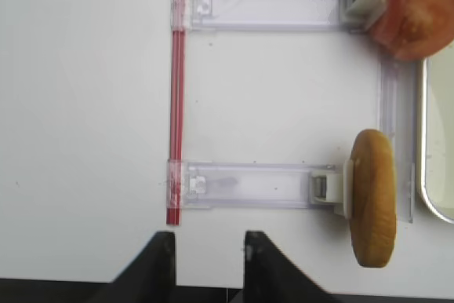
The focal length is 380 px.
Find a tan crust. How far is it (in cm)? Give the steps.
Pixel: (373, 223)
Endpoints: (373, 129), (373, 267)
Span in pixels = 267 - 129 = 138 px
True span: about 8.3 cm
Distance = focal length * true span / span in pixels = 380 * 8.3 / 138 = 22.9 cm
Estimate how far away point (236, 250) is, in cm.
31.0
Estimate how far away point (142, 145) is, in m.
0.313
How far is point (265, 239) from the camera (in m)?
0.111
